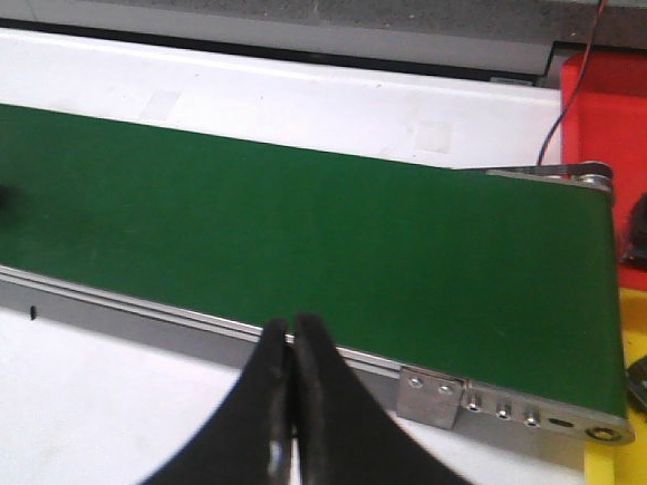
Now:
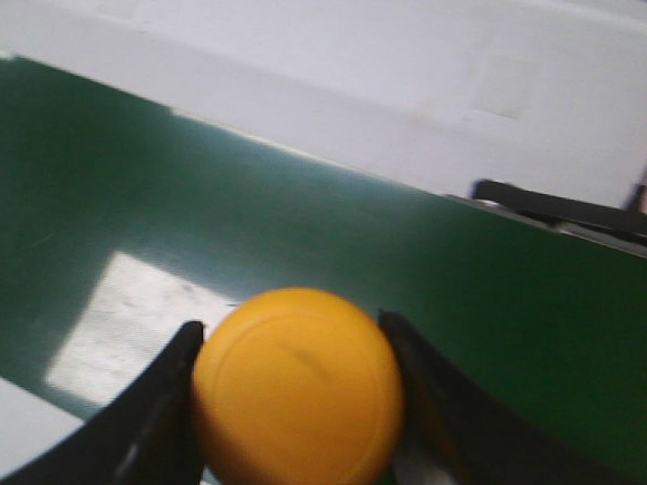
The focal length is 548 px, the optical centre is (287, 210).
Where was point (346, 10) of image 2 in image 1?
[318, 105]
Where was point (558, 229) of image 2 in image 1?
[486, 173]
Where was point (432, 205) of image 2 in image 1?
[402, 169]
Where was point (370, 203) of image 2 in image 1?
[363, 172]
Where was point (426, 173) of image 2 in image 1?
hidden
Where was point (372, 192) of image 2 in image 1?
[362, 167]
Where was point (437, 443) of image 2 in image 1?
on the gripper
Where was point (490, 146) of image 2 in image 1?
hidden
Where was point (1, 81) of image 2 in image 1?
[94, 137]
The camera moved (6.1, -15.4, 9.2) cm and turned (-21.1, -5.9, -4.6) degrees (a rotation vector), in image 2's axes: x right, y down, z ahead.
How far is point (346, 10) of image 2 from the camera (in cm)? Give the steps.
In image 1: (318, 105)
Lens distortion: small
Corrected for the turn = (318, 105) rotated by (21.1, 5.9, 4.6) degrees = (404, -129)
Disparity in y = -129 − 10 = -139 px
Pixels from centre = -129 − 210 = -339 px
Depth = (focal length × move down − pixels from centre × move ahead) ÷ disparity = (548 × (-15.4) − (-339) × 9.2) ÷ (-139) = (-8439.2 − (-3118.8)) ÷ (-139) = -5320.4 ÷ (-139) = 38.3 cm
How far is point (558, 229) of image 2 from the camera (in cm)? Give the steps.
In image 1: (486, 173)
Lens distortion: small
Corrected for the turn = (486, 173) rotated by (21.1, 5.9, 4.6) degrees = (588, -30)
Disparity in y = -30 − 229 = -259 px
Pixels from centre = -30 − 210 = -240 px
Depth = (focal length × move down − pixels from centre × move ahead) ÷ disparity = (548 × (-15.4) − (-240) × 9.2) ÷ (-259) = (-8439.2 − (-2208)) ÷ (-259) = -6231.2 ÷ (-259) = 24.1 cm
